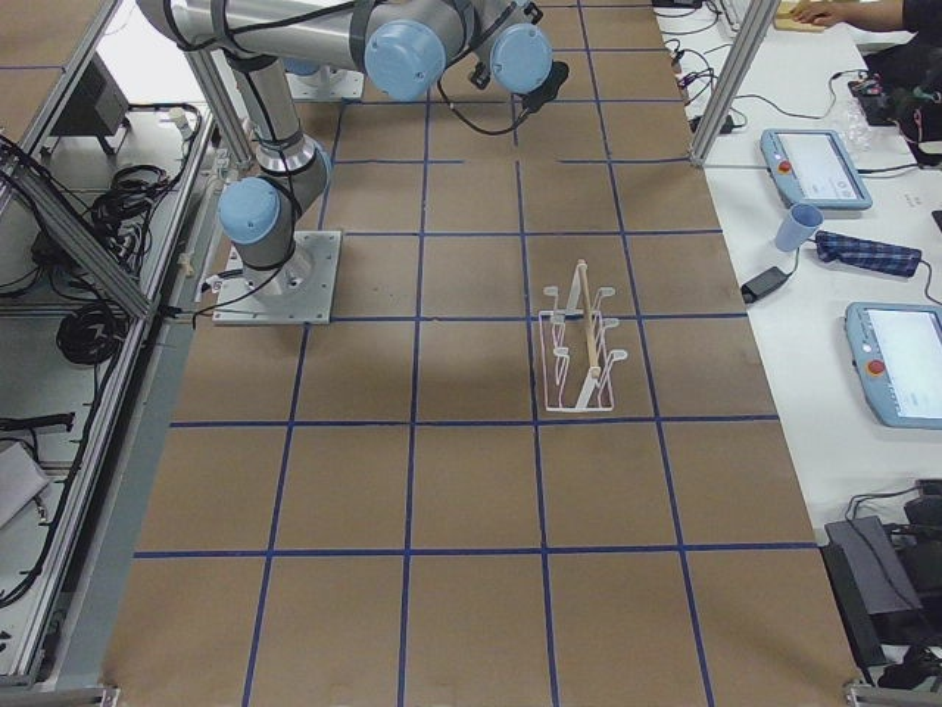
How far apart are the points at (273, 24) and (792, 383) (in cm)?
117.4
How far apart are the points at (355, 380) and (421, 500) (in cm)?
28.2
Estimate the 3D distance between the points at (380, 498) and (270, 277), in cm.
51.7
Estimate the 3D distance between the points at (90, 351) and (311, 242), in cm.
118.5
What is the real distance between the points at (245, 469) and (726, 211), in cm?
130.8
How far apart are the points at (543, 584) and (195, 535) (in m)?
0.62
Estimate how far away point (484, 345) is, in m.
1.15
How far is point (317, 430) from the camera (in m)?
1.06
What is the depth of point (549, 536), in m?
0.95
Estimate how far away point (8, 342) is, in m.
1.89
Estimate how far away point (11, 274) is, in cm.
205.1
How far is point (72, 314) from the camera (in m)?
1.94
